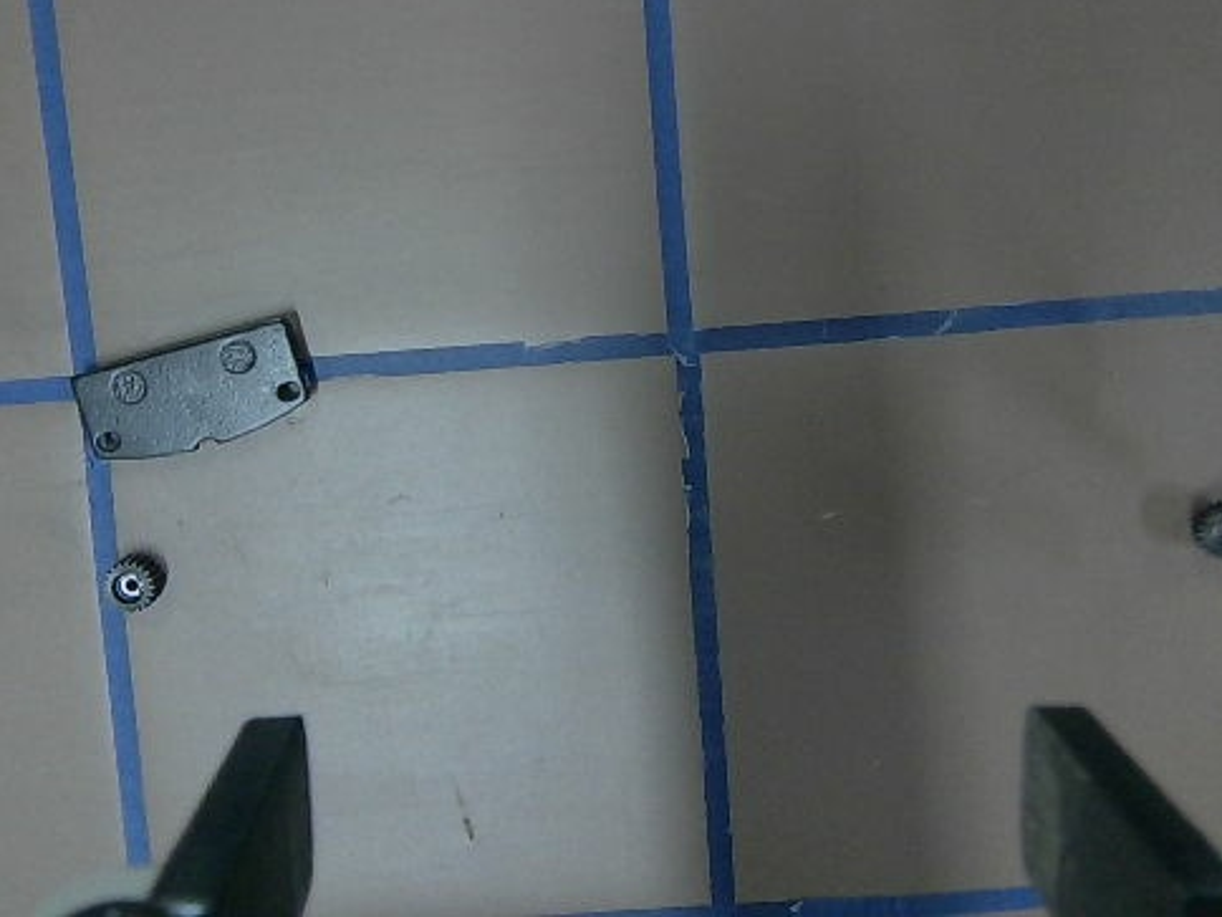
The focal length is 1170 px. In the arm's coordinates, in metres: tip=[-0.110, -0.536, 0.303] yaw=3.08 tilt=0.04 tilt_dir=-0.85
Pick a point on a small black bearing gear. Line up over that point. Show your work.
Small black bearing gear: at (137, 577)
Spot straight below the gripper: (620, 400)
Gap right in the image: about -0.192 m
Gap up in the image: about -0.068 m
Image right, in the arm's axes = (cos(yaw), sin(yaw)) = (cos(3.08), sin(3.08)) = (-0.998, 0.062)
Image up, in the arm's axes = (-sin(yaw), cos(yaw)) = (-0.062, -0.998)
Move = gap right * image right + gap up * image up = -0.192 * (-0.998, 0.062) + (-0.068) * (-0.062, -0.998) = (0.196, 0.056) m
New position = tip + move = (-0.110, -0.536) + (0.196, 0.056) = (0.086, -0.480) m
Length of the move = sqrt(0.196^2 + 0.056^2) = 0.204 m
Lined up already (within 0.02 m)? 0.204 >= 0.02, so no
